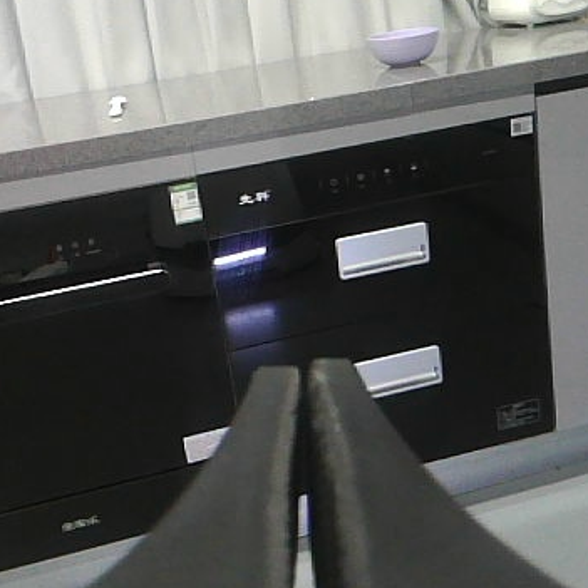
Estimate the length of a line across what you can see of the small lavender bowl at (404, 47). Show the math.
Actual size ≈ 11.4 cm
Edges: (372, 51), (435, 44)
Size in the image = √((435 - 372)² + (51 - 44)²) = 63 px
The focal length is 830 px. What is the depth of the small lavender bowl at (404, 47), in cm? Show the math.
Depth = focal length · actual size / size in the image = 830 · 11.4 / 63 = 150.2 cm
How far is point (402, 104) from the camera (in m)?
1.355
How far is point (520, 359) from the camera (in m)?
1.553
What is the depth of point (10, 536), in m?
1.417
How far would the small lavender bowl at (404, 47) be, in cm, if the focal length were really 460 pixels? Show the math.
Depth = focal length · actual size / size in the image = 460 · 11.4 / 63 = 83.2 cm
